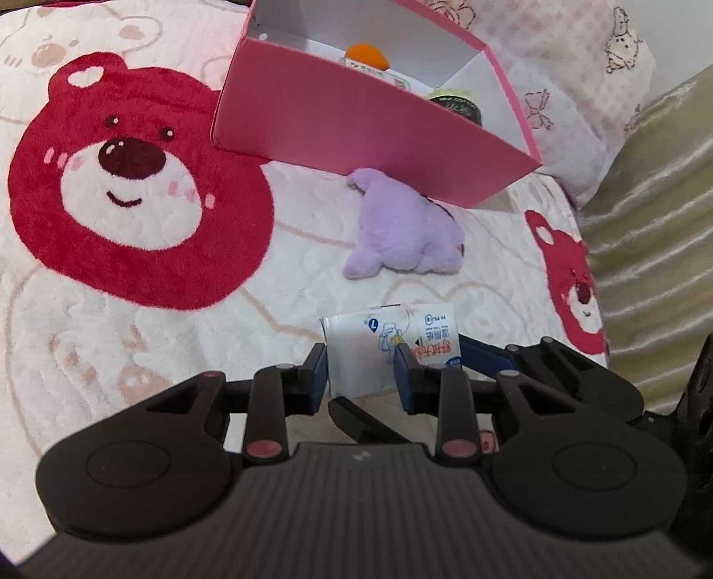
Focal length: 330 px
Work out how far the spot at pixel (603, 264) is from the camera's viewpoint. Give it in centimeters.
72.5
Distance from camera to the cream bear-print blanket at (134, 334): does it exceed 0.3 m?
no
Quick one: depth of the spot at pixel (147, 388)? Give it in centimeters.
14.9
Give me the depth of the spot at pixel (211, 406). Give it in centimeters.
7.2
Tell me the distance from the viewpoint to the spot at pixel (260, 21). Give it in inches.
11.3
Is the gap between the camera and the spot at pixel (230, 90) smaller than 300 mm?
yes
